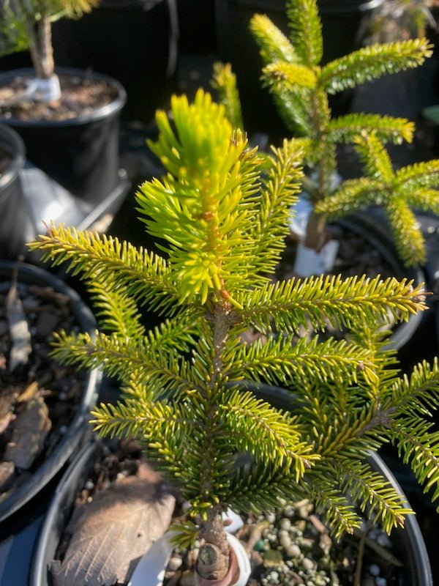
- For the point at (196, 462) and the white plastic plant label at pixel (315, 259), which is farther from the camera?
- The white plastic plant label at pixel (315, 259).
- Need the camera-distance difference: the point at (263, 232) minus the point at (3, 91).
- Approx. -43.5 centimeters.
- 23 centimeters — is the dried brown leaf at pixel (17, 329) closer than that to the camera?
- Nope.
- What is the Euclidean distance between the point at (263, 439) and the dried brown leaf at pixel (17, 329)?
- Approx. 26.2 centimeters.
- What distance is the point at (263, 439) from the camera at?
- Approx. 36.2 centimeters.
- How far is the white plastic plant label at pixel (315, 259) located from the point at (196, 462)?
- Approx. 24.6 centimeters.
